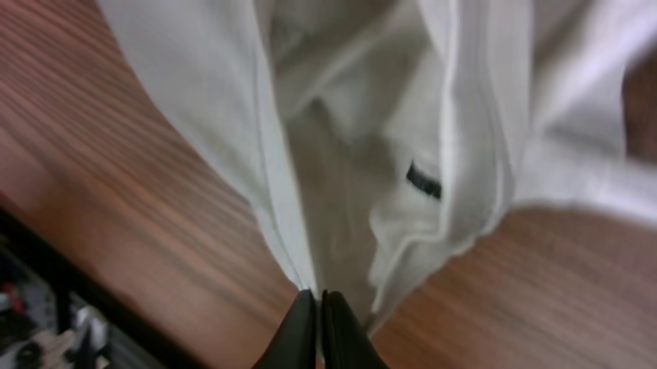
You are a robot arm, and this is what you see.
camera depth of point (x=247, y=136): 17.6 centimeters
point (x=149, y=114) distance from viewpoint: 20.1 centimeters
point (x=221, y=339) or point (x=349, y=236) farther away: point (x=221, y=339)
